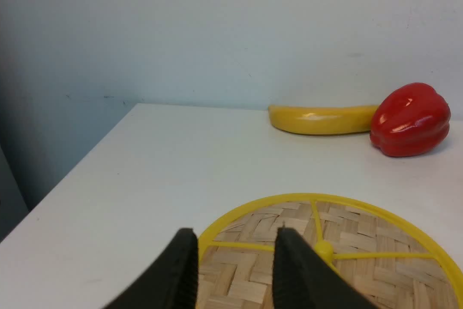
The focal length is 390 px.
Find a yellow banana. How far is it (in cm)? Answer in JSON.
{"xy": [302, 120], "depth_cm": 49.6}
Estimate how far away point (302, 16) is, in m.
0.503
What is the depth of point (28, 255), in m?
0.340
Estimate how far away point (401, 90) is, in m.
0.470
